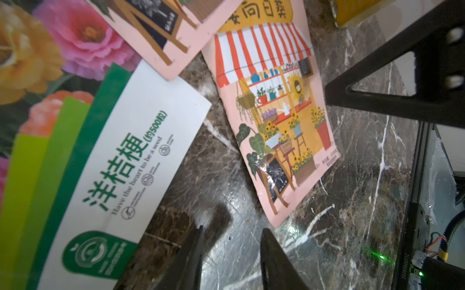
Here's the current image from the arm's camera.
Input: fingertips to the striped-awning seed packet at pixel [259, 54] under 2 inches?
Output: No
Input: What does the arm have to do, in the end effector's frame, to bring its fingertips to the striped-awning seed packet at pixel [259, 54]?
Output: 0.8 inches to the right, then 3.5 inches up, then 2.9 inches forward
